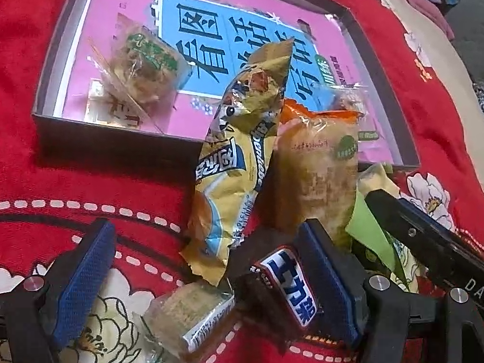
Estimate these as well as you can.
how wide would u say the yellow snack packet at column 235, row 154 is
3.2 cm.
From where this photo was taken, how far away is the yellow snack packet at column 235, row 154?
13.0 cm.
